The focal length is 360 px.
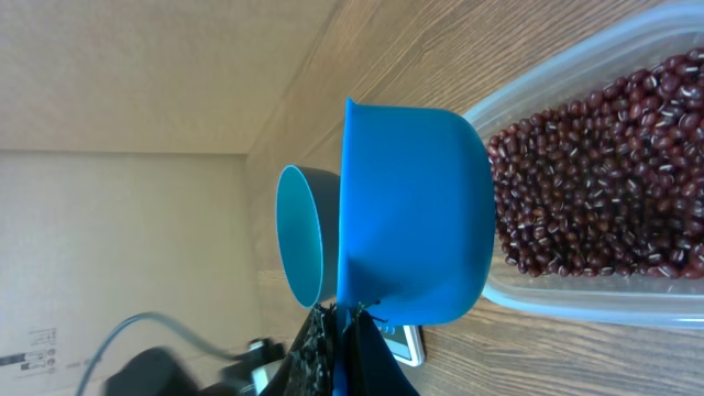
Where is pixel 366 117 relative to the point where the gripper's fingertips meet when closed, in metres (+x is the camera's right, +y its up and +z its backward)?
(0.005, 0.057, -0.006)

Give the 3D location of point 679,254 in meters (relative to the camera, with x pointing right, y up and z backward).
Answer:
(0.138, -0.025, -0.148)

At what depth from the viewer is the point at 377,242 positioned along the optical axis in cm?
8.9

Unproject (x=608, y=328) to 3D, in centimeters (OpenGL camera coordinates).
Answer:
(15.7, -8.0, -21.3)

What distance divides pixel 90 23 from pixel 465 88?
19.67 inches

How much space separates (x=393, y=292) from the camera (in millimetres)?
91

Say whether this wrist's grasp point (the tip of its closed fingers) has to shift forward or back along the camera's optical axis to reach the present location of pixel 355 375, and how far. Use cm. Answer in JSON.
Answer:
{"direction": "back", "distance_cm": 2.9}

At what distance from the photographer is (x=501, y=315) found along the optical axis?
284 millimetres

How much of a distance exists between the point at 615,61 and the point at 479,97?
0.142 meters

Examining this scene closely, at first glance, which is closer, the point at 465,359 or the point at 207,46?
the point at 465,359

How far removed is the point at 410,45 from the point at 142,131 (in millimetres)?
710

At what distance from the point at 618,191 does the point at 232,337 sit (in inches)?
44.84

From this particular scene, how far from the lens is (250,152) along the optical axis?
42.94 inches

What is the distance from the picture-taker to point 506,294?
0.197 metres

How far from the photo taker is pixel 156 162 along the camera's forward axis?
1019 mm

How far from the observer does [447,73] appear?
321 millimetres

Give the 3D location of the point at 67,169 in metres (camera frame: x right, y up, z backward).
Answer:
(-0.729, 0.068, -0.915)

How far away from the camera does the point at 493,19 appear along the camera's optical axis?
27.2cm

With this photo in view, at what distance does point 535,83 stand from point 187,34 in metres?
0.519

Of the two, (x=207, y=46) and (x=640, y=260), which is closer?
(x=640, y=260)

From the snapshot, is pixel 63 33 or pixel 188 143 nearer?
pixel 63 33

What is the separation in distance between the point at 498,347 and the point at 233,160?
1.007 metres

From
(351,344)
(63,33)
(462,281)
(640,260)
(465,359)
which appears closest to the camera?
(351,344)

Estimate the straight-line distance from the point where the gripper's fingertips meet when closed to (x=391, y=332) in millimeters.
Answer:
333

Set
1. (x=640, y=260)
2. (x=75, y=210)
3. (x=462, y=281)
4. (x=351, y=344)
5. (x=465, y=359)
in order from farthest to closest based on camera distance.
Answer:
(x=75, y=210) > (x=465, y=359) > (x=640, y=260) > (x=462, y=281) > (x=351, y=344)

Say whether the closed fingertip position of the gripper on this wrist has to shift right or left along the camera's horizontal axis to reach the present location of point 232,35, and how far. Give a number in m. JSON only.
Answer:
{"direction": "left", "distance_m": 0.179}

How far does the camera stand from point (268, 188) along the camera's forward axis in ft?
2.993
